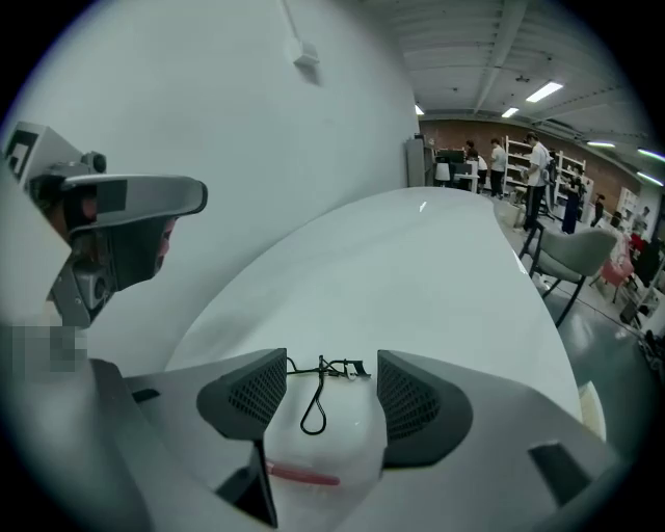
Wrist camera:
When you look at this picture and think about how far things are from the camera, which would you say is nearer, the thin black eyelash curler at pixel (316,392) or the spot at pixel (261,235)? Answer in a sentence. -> Between the thin black eyelash curler at pixel (316,392) and the spot at pixel (261,235), the one more in the foreground is the thin black eyelash curler at pixel (316,392).
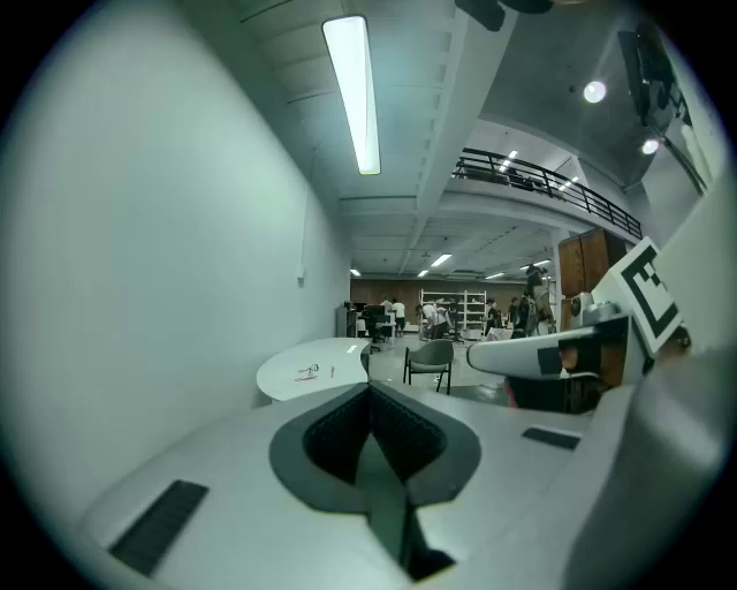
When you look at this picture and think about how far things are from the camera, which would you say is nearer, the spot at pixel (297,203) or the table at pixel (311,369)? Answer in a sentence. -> Between the spot at pixel (297,203) and the table at pixel (311,369), the one more in the foreground is the table at pixel (311,369).
